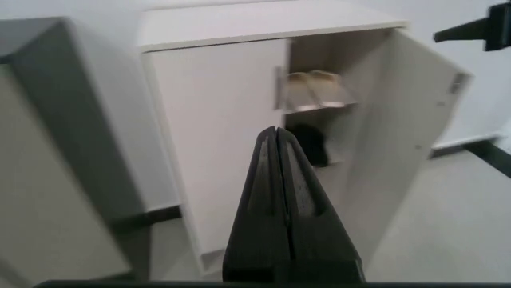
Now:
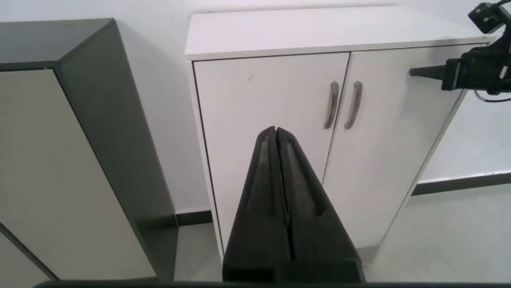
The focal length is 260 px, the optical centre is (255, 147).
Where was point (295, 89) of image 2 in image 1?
[244, 73]
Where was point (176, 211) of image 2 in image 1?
[147, 209]
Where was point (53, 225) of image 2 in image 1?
[15, 226]
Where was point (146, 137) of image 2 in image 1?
[109, 135]
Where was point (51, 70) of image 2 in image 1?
[5, 65]
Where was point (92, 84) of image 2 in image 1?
[48, 79]
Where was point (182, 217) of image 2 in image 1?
[153, 214]
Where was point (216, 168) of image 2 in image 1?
[179, 154]
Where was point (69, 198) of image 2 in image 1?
[32, 195]
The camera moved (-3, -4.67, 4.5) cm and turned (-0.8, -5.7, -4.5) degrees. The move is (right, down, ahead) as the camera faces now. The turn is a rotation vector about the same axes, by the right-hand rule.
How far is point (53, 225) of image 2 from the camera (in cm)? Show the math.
In image 1: (15, 226)
Lens distortion: small
With the camera's turn undone = (15, 226) rotated by (0.8, 5.7, 4.5) degrees = (55, 199)
Shift in y = 199 - 225 = -26 px
Pixels from centre = 199 - 147 = 52 px
Depth = (focal length * move down - pixels from centre * move ahead) / shift = (260 * (-4.67) - 52 * 4.5) / (-26) = (-1214.2 - 234) / (-26) = -1448.2 / (-26) = 55.7 cm
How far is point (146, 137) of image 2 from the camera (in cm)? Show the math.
In image 1: (109, 135)
Lens distortion: small
With the camera's turn undone = (109, 135) rotated by (0.8, 5.7, 4.5) degrees = (143, 122)
Shift in y = 122 - 137 = -15 px
Pixels from centre = 122 - 147 = -25 px
Depth = (focal length * move down - pixels from centre * move ahead) / shift = (260 * (-4.67) - (-25) * 4.5) / (-15) = (-1214.2 - (-112.5)) / (-15) = -1101.7 / (-15) = 73.4 cm
